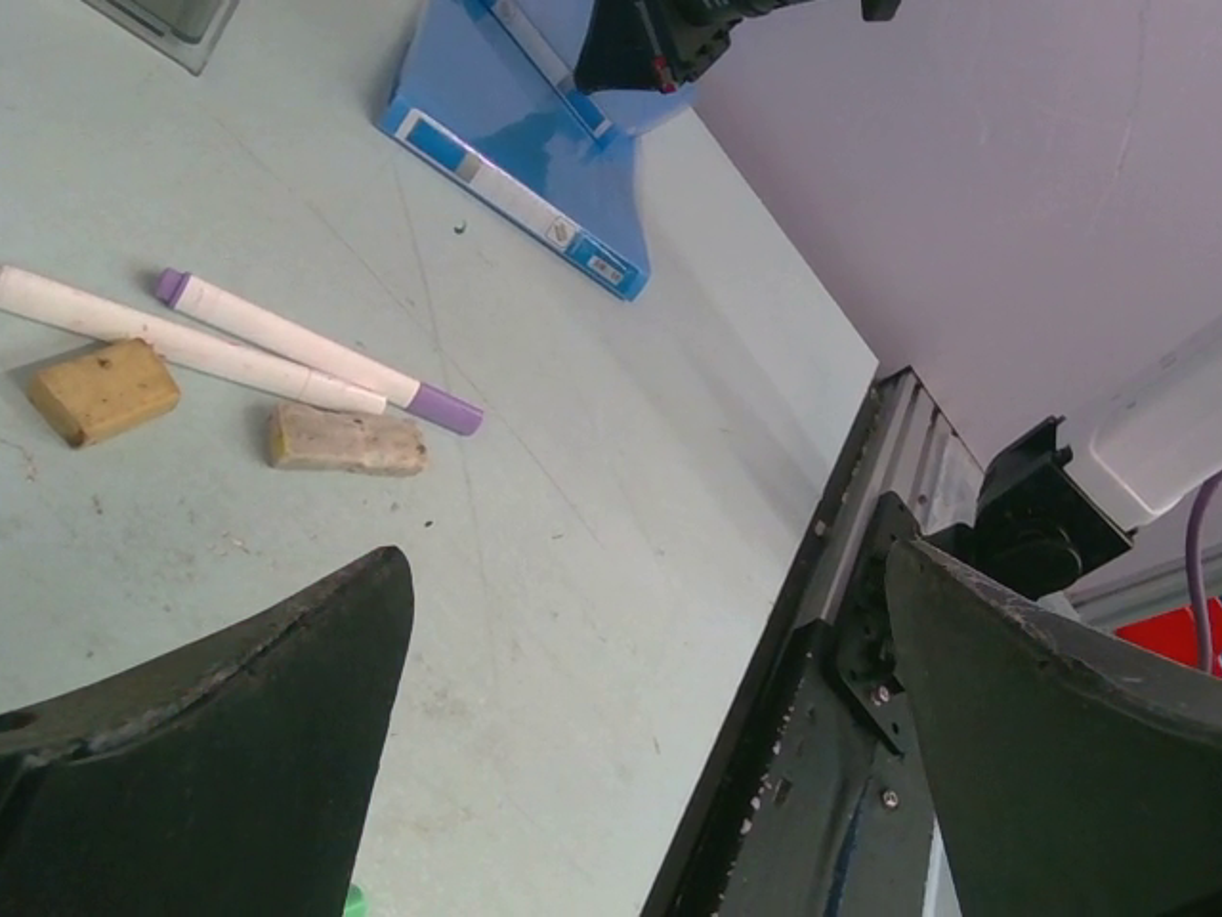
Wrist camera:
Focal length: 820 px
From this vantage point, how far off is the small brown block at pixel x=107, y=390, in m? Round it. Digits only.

0.23

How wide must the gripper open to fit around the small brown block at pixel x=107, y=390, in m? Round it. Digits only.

0.02

